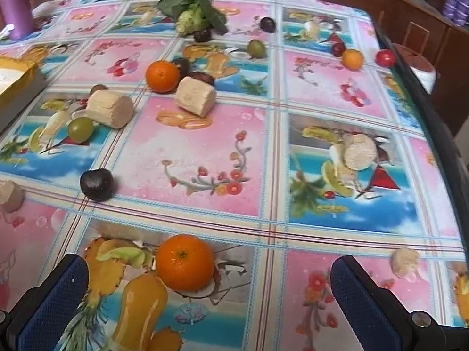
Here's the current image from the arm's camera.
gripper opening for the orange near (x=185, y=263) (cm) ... 3.6
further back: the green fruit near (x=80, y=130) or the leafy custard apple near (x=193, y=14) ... leafy custard apple
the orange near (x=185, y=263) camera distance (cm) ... 15.8
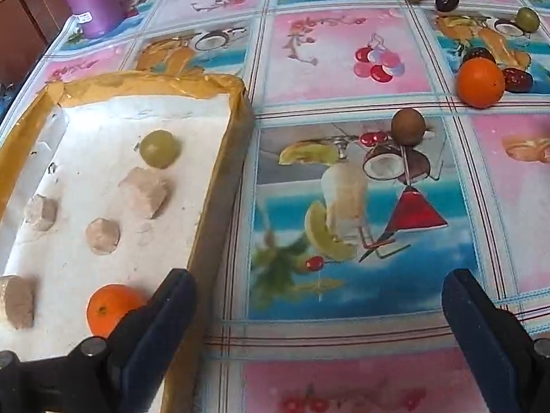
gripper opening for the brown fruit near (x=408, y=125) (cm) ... 2.3
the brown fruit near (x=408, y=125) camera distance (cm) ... 20.8
